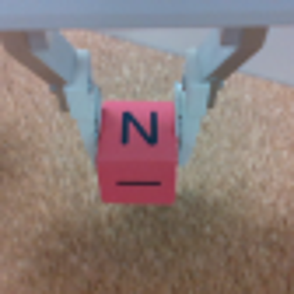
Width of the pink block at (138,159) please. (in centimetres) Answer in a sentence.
From the image, the width of the pink block at (138,159) is estimated at 3.6 cm.

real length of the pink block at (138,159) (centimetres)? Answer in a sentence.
Based on the photo, the length of the pink block at (138,159) is estimated at 5.1 cm.

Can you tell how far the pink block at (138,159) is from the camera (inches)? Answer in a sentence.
The camera sees the pink block at (138,159) at a depth of 6.7 in.

